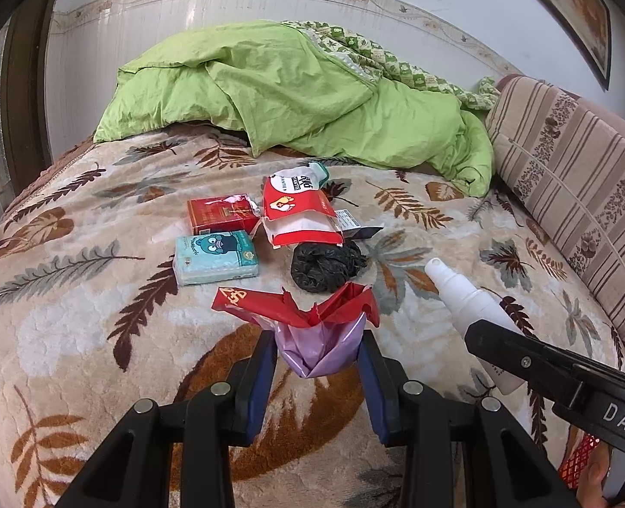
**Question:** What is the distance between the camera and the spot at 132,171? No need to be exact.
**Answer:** 37cm

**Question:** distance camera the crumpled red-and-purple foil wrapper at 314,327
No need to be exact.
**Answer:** 11cm

